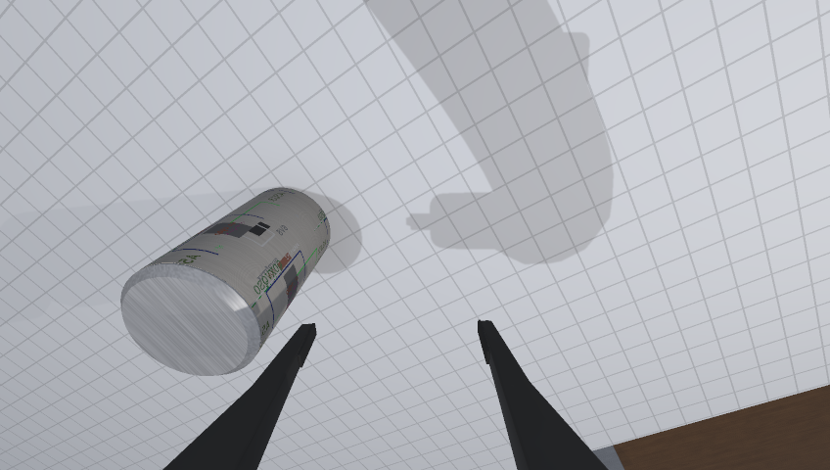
If I want the jaws centered on the spot at pixel (742,218) vertically in the wrist view, how far up or down do I go, in centimetres? Number only. Positive means down.
-0.7
Q: in the gripper frame, how should the end effector translate to align with the can, in centimetres? Number only. Positive means right and down.
-7.6, -0.9
remaining end effector advance to the can, in centimetres? Number only.
1.8
In the gripper's camera frame: up or down to point at the spot at pixel (572,329)?
down
Horizontal and vertical move so the jaws point at the spot at pixel (126,70), in centimetres? Number only. Count right and down as positive.
-18.7, -10.5
